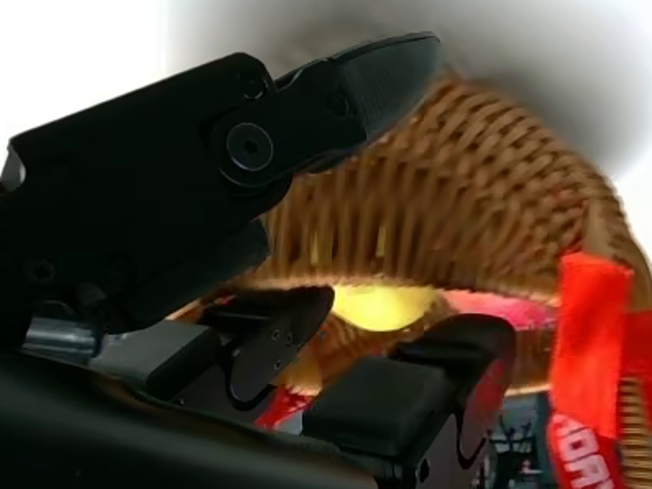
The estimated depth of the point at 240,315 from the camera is 128 mm.
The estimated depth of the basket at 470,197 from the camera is 155 mm.
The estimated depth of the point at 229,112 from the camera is 84 mm.
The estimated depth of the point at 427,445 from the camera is 104 mm.
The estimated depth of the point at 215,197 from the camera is 82 mm.
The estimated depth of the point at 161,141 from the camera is 79 mm.
